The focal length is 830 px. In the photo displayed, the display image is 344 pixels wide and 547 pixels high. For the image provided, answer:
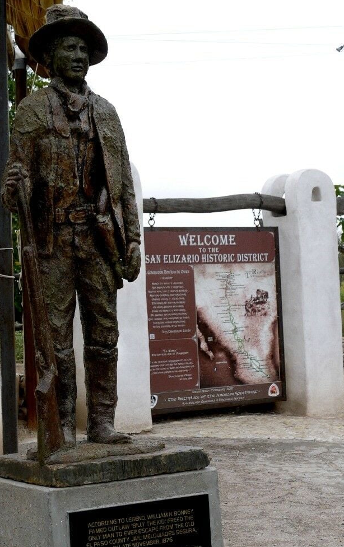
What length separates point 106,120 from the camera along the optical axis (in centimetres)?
379

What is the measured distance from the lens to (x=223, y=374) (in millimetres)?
9778

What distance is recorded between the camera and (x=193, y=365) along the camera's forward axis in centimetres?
954

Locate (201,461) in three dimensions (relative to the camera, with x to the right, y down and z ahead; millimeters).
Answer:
(127, 814, 3579)

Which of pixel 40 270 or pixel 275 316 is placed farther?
pixel 275 316

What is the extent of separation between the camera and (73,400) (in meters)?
3.70

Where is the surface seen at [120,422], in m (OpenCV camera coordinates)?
(-0.55, 1.59, 8.82)

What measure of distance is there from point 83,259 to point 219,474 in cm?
367

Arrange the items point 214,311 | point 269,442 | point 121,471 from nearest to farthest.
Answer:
1. point 121,471
2. point 269,442
3. point 214,311

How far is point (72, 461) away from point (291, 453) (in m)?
4.63

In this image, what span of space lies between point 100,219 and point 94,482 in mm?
1137

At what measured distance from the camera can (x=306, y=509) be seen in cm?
570

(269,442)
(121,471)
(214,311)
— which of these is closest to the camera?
(121,471)

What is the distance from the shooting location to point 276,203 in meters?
10.3

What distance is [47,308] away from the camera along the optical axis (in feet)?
11.9

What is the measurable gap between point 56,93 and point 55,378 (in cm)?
128

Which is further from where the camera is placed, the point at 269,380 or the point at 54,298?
the point at 269,380

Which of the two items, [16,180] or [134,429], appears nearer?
[16,180]

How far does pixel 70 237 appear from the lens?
3.66 metres

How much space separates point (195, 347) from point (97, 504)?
630 centimetres

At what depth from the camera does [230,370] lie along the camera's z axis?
9.83 metres

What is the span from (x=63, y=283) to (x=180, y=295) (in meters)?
6.00

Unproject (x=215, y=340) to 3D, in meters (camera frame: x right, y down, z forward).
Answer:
(0.51, 0.79, 9.79)
